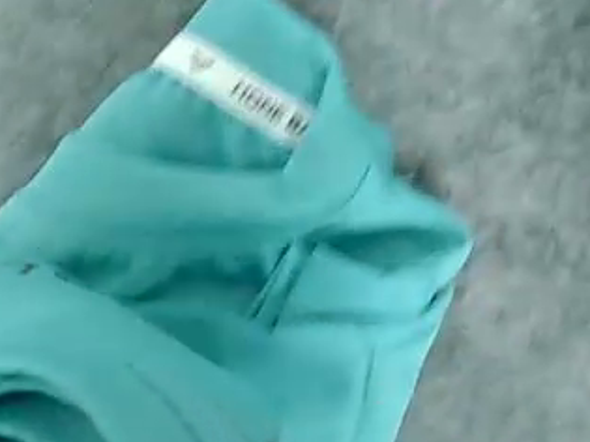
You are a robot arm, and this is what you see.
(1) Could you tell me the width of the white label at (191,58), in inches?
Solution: 0.4 in.
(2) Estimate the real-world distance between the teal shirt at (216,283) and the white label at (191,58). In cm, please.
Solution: 5.6 cm.
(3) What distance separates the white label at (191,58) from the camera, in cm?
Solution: 20.2 cm.
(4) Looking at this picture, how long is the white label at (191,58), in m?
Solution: 0.039 m.
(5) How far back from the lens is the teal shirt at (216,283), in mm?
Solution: 189 mm.
